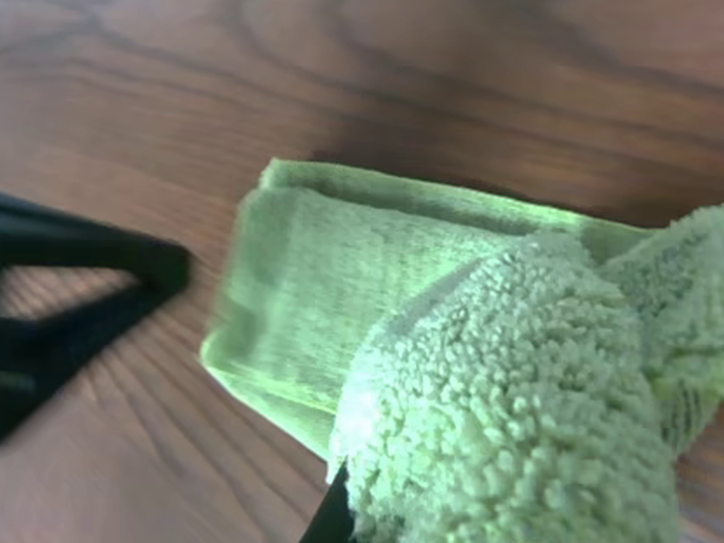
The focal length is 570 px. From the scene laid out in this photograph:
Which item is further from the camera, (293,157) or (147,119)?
(147,119)

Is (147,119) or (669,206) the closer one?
(669,206)

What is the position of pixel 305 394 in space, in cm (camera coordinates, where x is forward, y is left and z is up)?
(22.4, 2.2, -4.8)

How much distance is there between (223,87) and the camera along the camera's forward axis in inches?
12.82

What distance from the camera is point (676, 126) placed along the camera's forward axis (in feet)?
0.564

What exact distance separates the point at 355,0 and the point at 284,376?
18.1cm

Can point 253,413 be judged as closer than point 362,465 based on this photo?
No

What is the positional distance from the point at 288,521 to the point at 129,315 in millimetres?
112

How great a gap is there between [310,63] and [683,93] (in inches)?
6.93

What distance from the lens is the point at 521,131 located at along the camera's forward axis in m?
0.205

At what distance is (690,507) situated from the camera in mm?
151

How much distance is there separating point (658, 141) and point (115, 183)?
0.330 m

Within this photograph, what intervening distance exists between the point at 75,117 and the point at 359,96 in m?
0.282

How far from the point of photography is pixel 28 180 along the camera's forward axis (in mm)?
466

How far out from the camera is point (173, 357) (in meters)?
0.307

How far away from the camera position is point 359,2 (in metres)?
0.270

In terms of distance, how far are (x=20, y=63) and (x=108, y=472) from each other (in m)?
0.407

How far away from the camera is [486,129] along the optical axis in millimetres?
214

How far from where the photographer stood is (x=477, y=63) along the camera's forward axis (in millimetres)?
222

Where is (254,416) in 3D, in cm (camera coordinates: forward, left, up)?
(26.1, 4.8, -6.6)

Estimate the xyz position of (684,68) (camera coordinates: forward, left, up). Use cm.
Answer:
(17.3, -10.3, 6.5)

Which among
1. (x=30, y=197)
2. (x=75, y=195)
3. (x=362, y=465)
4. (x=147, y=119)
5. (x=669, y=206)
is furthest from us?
(x=30, y=197)

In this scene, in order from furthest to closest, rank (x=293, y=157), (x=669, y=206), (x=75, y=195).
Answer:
(x=75, y=195)
(x=293, y=157)
(x=669, y=206)
